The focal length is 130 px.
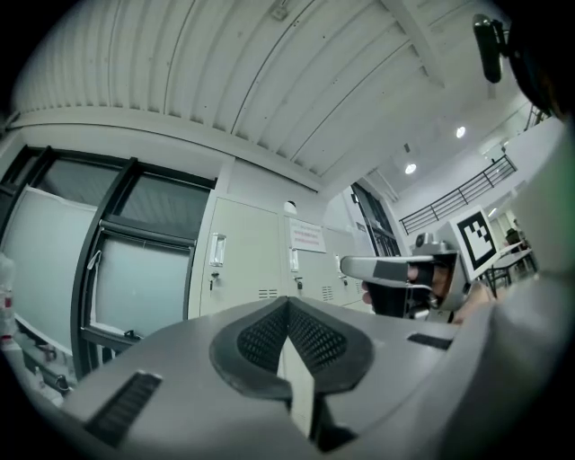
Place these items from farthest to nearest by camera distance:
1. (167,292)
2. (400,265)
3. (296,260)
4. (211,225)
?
(167,292) → (296,260) → (211,225) → (400,265)

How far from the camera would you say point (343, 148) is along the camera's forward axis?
1.380m

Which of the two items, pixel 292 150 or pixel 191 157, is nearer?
pixel 191 157

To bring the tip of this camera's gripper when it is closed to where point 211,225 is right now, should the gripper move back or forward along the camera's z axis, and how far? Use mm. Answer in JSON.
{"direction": "forward", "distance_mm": 308}

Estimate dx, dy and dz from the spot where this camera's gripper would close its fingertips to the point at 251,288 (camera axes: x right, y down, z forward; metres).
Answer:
(-0.119, 0.132, 0.294)

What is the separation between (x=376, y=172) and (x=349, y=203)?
340.7 centimetres

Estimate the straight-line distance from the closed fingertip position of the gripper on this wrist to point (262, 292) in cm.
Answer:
35.2

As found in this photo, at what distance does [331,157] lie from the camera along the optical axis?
4.939ft

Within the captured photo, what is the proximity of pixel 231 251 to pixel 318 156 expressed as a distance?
1545 millimetres

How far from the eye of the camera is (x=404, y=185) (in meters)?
4.873

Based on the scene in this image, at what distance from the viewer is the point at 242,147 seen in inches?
46.10

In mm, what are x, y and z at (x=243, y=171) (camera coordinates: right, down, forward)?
(-420, -575, 1229)

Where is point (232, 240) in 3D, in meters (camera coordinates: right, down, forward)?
(-0.181, 0.034, 0.437)

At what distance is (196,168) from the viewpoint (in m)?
1.137

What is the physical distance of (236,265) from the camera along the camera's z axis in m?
0.411

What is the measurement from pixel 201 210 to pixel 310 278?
4.039ft

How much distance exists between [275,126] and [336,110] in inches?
24.10

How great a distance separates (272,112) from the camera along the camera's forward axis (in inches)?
40.16

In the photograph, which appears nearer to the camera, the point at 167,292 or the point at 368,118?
the point at 167,292

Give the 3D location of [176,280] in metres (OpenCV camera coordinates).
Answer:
(-0.825, 0.381, 0.826)

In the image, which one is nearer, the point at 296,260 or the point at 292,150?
the point at 296,260

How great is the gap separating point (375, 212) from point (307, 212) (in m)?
4.266

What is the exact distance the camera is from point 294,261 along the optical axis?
0.538 metres

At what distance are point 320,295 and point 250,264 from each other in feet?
1.074

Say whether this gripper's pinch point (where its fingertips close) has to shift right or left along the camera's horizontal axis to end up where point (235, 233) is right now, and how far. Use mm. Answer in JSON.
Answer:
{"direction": "left", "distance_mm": 183}

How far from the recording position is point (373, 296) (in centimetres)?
15.7

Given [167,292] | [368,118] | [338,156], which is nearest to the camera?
[167,292]
